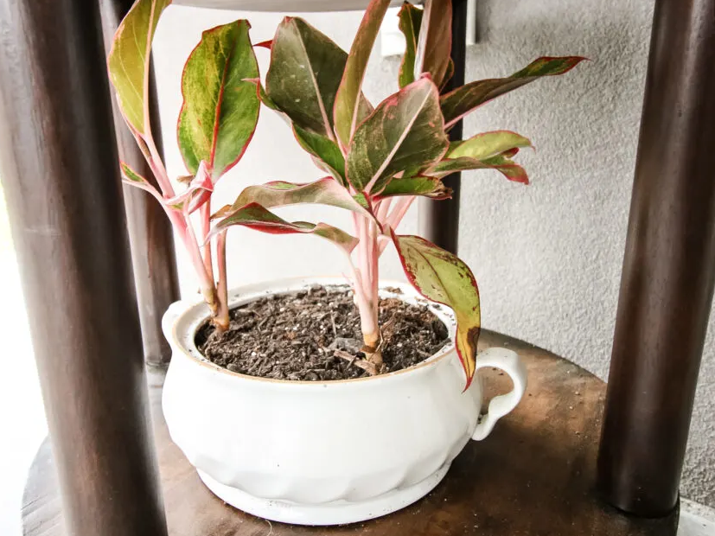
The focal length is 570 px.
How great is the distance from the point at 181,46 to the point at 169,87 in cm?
10

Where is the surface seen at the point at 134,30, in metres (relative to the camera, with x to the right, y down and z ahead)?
(-0.13, -0.14, 0.33)

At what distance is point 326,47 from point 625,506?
41cm

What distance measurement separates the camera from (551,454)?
1.77 feet

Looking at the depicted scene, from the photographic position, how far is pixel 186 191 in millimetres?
394

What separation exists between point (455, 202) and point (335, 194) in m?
0.43

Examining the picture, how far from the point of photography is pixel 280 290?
0.60m

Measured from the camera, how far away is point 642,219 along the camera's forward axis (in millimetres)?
389

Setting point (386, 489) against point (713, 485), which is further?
point (713, 485)

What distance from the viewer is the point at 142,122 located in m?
0.40

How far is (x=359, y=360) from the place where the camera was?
0.43 metres

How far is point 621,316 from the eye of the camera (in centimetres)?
42

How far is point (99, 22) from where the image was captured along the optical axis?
0.93ft

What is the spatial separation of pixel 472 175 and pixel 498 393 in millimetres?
443

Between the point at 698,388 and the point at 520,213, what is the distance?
1.15 feet

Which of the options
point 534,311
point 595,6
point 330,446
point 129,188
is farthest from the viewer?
point 534,311

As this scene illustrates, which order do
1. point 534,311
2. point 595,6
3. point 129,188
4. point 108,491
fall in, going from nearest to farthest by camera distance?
point 108,491 → point 129,188 → point 595,6 → point 534,311

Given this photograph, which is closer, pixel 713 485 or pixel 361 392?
pixel 361 392

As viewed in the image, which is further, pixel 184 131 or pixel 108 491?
pixel 184 131

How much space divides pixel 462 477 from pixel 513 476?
45mm

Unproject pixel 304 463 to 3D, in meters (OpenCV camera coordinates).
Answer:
(-0.04, 0.14, 0.39)

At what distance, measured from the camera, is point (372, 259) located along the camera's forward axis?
426mm

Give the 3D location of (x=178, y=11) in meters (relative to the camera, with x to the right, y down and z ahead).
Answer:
(-0.41, -0.59, 1.27)
